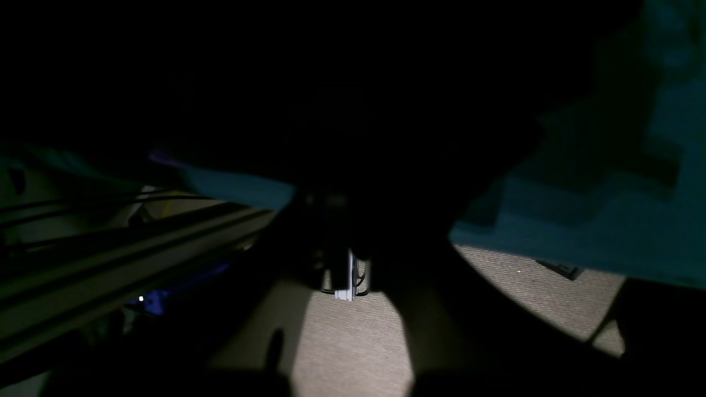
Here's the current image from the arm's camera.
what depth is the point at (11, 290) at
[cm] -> Around 21.7 cm.
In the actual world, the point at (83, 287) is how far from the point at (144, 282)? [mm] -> Around 58 mm.
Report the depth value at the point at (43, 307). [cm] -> Around 23.5 cm.
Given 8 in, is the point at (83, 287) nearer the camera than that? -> No.
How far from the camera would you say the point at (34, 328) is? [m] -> Around 0.230 m.
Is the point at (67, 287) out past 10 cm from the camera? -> Yes.
